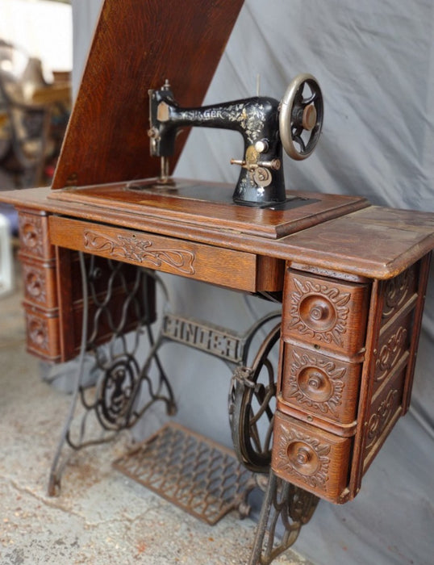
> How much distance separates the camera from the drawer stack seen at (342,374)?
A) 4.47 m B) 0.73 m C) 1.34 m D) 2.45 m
C
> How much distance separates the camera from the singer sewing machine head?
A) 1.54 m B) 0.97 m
A
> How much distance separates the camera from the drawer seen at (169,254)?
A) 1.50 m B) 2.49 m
A
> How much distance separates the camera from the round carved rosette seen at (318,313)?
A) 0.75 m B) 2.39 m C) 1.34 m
C
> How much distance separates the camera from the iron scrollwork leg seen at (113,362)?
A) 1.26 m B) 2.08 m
B
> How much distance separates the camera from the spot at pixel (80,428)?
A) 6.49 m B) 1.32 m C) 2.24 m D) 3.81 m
C
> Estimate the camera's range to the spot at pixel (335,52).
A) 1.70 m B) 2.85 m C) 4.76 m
A
